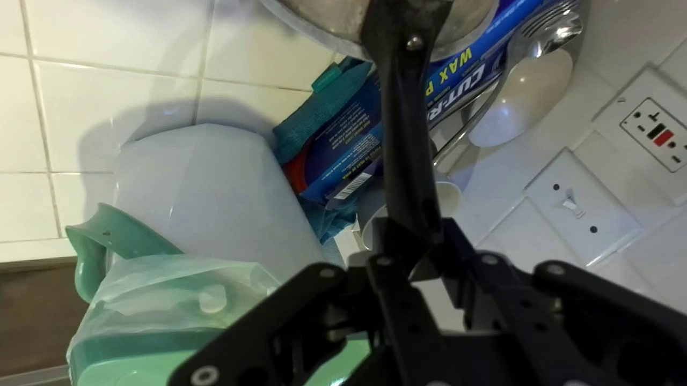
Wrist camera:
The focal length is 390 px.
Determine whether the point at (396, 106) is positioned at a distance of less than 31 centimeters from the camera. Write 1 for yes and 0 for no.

1

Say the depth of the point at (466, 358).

8.7 centimeters

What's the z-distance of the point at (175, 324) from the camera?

21.1 centimeters

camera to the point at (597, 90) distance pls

41.5 centimeters

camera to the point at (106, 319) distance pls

20.8 centimeters

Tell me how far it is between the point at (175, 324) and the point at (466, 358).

17.5 centimeters

